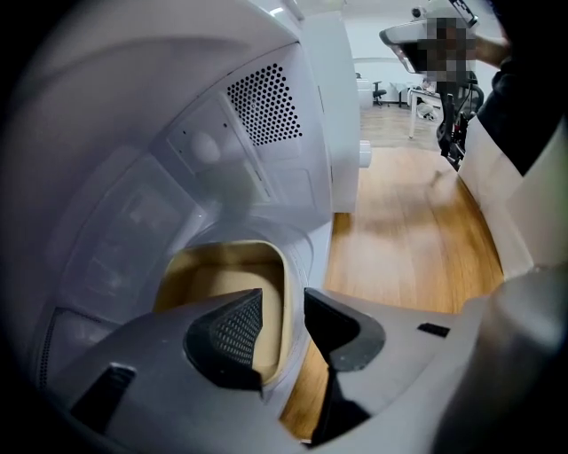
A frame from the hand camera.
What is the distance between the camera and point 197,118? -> 10.1 centimeters.
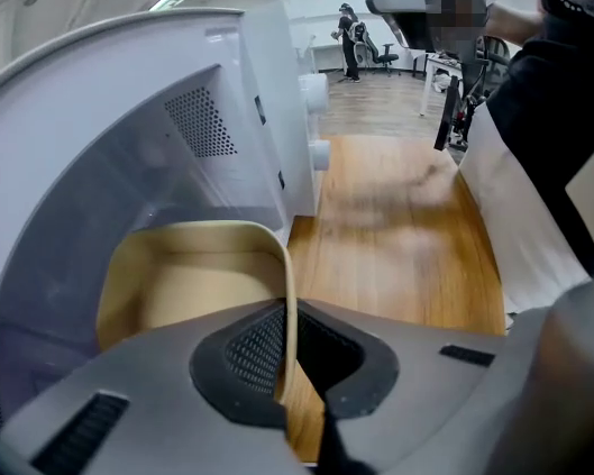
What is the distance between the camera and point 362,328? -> 7.4 centimeters.
